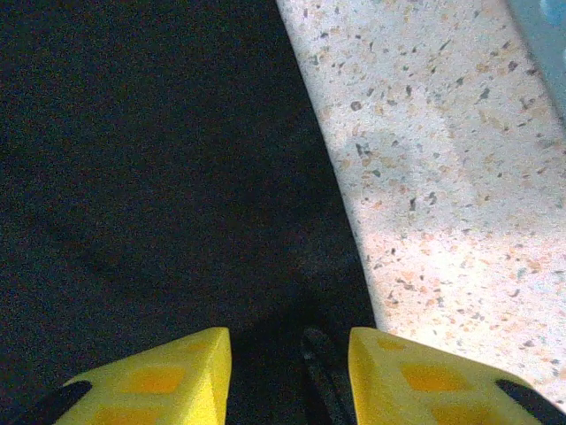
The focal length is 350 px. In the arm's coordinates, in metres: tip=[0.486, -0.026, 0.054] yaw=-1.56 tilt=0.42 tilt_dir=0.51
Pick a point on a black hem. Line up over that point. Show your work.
Black hem: pixel (323, 372)
Spot straight below the gripper: (310, 298)
Gap right in the picture ≈ 0.005 m
Gap up in the picture ≈ -0.029 m
Picture right, in the arm's axes = (cos(yaw), sin(yaw)) = (cos(-1.56), sin(-1.56)) = (0.011, -1.000)
Picture up, in the arm's axes = (-sin(yaw), cos(yaw)) = (1.000, 0.011)
Move = gap right * picture right + gap up * picture up = 0.005 * (0.011, -1.000) + (-0.029) * (1.000, 0.011) = (-0.029, -0.005) m
Goal = tip + move = (0.486, -0.026) + (-0.029, -0.005) = (0.457, -0.031) m
Length of the move = sqrt((-0.029)^2 + (-0.005)^2) = 0.029 m
Lined up before moving (within 0.02 m)? 0.029 >= 0.02, so no
